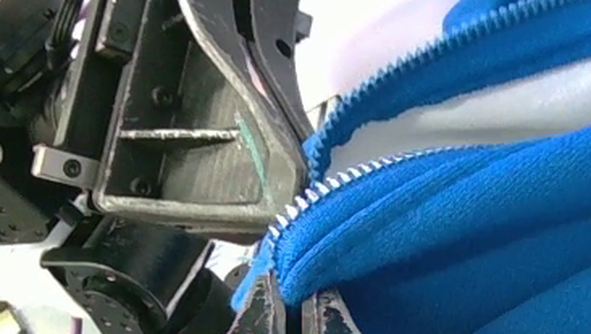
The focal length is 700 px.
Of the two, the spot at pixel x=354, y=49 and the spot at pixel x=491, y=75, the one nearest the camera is the spot at pixel x=491, y=75.
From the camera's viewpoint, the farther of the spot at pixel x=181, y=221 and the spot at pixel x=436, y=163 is the spot at pixel x=181, y=221.
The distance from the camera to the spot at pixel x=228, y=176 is 19.1cm.
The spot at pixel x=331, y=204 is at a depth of 13.2cm.
